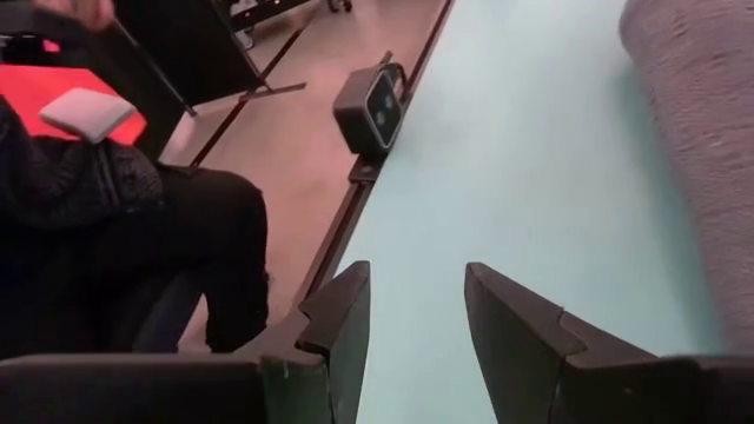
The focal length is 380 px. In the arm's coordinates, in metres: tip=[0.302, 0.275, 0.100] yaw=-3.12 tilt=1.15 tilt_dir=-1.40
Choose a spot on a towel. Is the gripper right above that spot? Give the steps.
Towel: pixel (707, 140)
Where the gripper would land: (467, 389)
Error right in the image ≈ 0.131 m
Error up in the image ≈ 0.083 m
Image right, in the arm's axes = (cos(yaw), sin(yaw)) = (cos(-3.12), sin(-3.12)) = (-1.000, -0.022)
Image up, in the arm's axes = (-sin(yaw), cos(yaw)) = (0.022, -1.000)
Move = error right * image right + error up * image up = 0.131 * (-1.000, -0.022) + 0.083 * (0.022, -1.000) = (-0.129, -0.086) m
Target = tip + move = (0.302, 0.275) + (-0.129, -0.086) = (0.173, 0.189) m
Distance to move = sqrt((-0.129)^2 + (-0.086)^2) = 0.155 m
Lined up (within 0.02 m)? 0.155 >= 0.02, so no
